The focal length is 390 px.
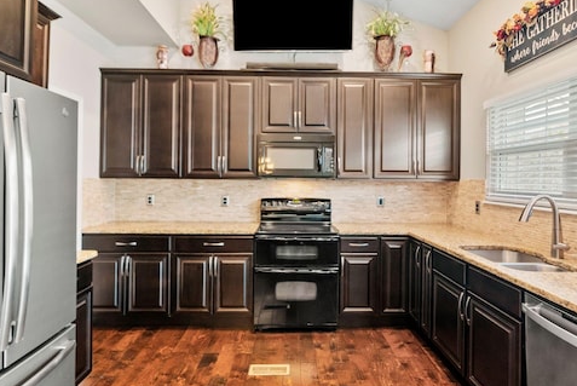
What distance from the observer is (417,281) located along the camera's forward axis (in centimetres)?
336

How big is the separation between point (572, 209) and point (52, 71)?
3.69 m

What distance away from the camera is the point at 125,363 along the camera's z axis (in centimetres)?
294

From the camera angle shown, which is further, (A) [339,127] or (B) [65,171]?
(A) [339,127]

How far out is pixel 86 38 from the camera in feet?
11.2

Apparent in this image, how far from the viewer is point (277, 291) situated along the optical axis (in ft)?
11.4

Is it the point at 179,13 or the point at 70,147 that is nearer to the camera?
the point at 70,147

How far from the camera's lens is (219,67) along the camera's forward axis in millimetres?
4028

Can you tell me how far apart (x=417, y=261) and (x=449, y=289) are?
0.64m

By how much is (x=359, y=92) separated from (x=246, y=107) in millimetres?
1112

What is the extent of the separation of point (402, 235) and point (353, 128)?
3.61 ft

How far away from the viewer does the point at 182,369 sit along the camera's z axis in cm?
286

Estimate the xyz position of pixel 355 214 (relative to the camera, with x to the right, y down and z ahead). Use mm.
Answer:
(705, 225, 4164)

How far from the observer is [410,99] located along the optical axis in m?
3.80

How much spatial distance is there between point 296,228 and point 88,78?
233 centimetres

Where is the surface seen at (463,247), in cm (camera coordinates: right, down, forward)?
(127, 39, 284)

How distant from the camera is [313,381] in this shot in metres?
2.68

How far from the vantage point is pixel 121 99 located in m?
3.73

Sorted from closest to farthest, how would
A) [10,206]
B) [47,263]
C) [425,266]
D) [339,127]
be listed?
[10,206] < [47,263] < [425,266] < [339,127]

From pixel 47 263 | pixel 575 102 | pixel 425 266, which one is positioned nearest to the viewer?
pixel 47 263

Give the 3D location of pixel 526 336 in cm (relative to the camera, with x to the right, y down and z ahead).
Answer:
(112, 67, 187)

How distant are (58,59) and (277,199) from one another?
2.24 m

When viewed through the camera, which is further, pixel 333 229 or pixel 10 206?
pixel 333 229
